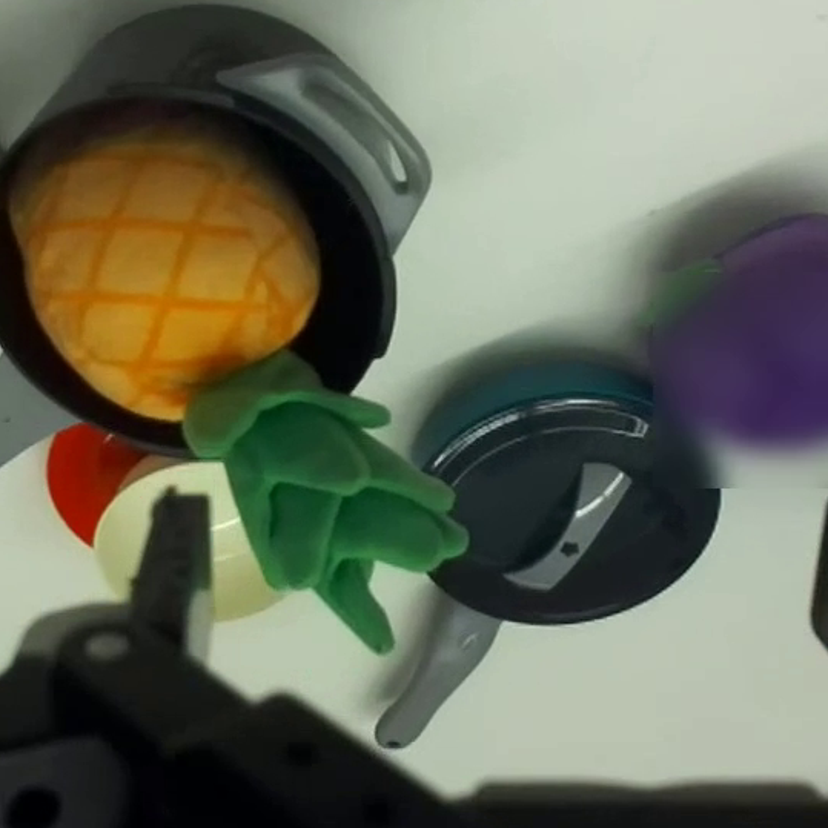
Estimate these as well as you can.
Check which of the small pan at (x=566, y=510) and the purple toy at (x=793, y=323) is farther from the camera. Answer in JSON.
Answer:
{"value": "small pan"}
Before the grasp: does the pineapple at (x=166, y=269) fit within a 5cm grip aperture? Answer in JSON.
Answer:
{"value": false}
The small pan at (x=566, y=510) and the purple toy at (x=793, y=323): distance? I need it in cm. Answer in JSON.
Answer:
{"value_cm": 10.3}
